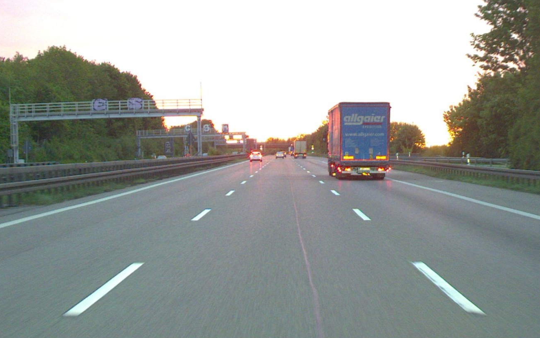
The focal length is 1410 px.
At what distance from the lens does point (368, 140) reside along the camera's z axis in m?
71.7

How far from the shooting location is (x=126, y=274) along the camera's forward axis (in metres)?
18.3

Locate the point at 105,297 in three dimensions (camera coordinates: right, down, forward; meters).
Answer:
(-1.78, 1.38, 15.33)

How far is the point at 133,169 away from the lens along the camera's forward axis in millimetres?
67073

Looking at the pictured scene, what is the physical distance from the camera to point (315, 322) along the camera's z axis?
13064mm

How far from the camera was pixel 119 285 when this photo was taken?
16.8 m

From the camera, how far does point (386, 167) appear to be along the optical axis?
7188 centimetres

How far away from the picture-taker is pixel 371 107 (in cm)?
7155

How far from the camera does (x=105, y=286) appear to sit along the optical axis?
1677 centimetres

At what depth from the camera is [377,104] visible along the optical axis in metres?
71.5
